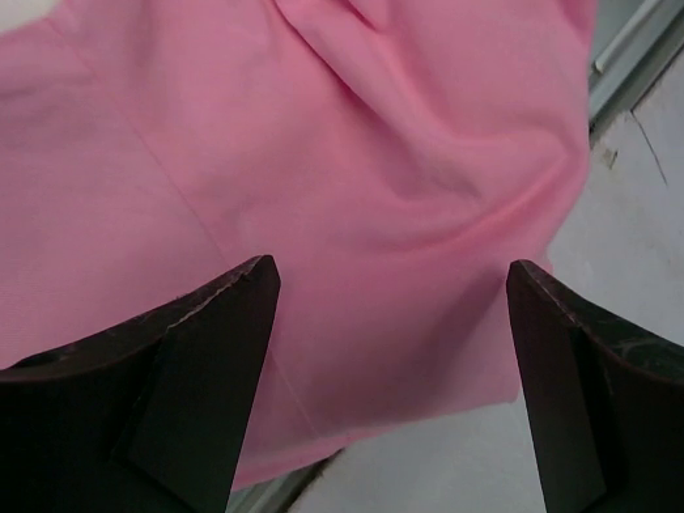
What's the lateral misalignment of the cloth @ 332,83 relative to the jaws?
21 millimetres left.
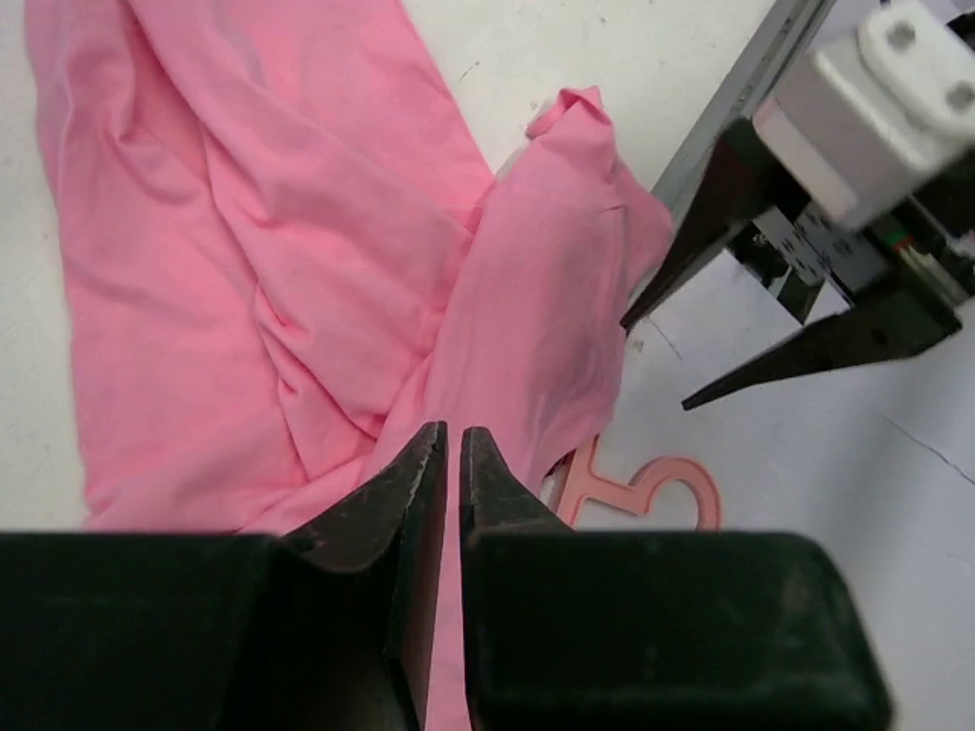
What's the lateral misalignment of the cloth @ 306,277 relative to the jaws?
96 millimetres left.
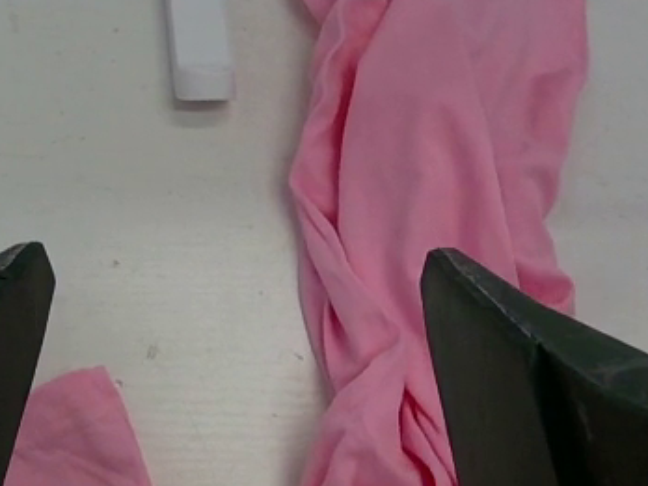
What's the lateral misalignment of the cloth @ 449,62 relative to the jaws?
97 millimetres right.
